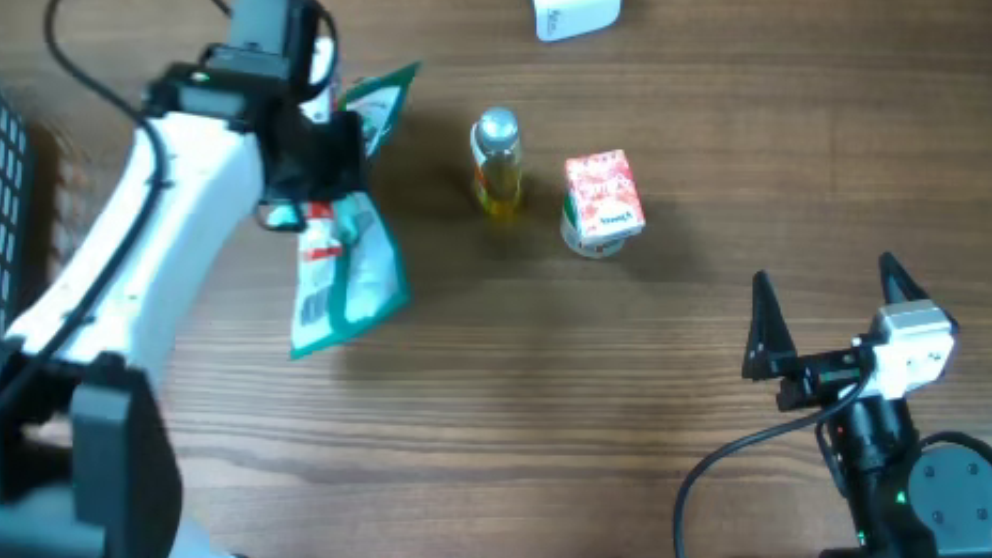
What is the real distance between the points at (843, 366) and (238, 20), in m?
0.471
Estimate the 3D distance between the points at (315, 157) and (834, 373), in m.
0.398
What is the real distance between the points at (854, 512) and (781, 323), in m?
0.137
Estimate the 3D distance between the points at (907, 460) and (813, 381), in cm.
8.9
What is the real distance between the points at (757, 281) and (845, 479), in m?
0.154
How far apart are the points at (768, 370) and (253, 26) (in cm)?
42.1
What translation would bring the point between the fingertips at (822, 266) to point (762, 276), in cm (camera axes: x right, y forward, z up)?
-4.9, -1.4, -0.8
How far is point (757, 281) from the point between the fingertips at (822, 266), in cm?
5.2
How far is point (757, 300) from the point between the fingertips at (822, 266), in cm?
5.7
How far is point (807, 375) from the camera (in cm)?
67.5
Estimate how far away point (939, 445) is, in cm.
59.4
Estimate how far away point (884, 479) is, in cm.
62.6
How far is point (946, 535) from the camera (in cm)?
57.6
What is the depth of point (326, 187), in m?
0.747
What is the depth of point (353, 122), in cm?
74.7
